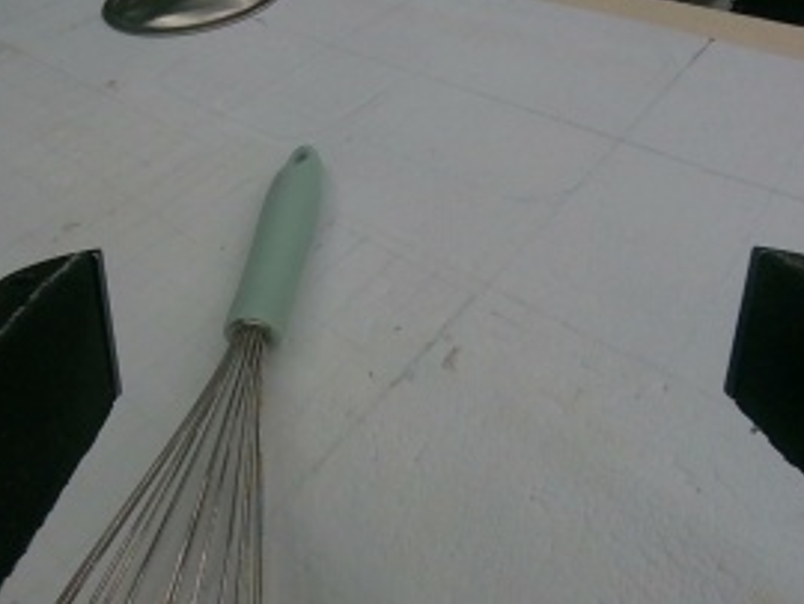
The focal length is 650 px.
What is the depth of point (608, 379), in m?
0.22
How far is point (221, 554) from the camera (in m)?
0.19
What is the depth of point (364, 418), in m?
0.22
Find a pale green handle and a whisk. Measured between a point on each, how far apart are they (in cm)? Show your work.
Pale green handle: at (293, 203), depth ~ 28.3 cm
Whisk: at (183, 537), depth ~ 19.8 cm
Gap across the image ~ 11.2 cm
Depth gap = 28.3 - 19.8 = 8.5 cm
Distance = sqrt(gap across the image**2 + depth gap**2) = sqrt(11.2**2 + 8.5**2) = 14.1 cm
